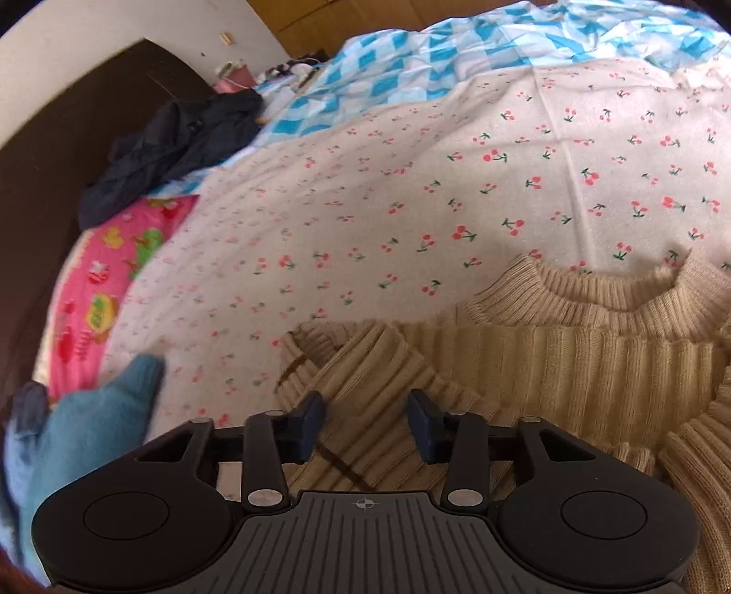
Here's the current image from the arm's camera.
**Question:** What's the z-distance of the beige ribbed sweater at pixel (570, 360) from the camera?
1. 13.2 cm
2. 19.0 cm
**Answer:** 1

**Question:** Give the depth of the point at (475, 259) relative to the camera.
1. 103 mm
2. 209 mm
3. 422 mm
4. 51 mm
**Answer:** 2

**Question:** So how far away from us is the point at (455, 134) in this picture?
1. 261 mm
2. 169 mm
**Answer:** 1

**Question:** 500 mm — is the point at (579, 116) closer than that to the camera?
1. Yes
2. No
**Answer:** 1

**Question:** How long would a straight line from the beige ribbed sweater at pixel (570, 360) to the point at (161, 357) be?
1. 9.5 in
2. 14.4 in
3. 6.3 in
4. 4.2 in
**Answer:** 2

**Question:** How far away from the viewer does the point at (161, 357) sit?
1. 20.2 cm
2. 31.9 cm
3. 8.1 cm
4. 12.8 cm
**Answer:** 2

